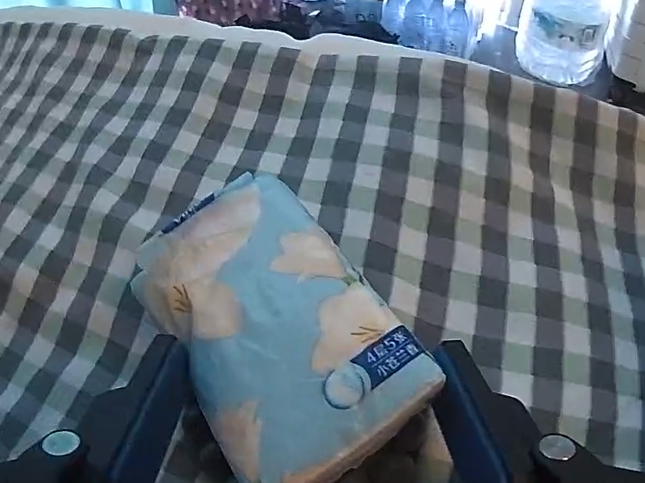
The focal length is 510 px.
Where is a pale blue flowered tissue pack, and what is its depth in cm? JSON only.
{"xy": [308, 373], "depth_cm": 10.1}
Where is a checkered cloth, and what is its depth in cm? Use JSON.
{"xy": [625, 278], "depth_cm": 14.8}
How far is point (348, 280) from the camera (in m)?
0.112
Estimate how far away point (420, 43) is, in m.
1.289
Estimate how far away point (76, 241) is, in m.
0.168
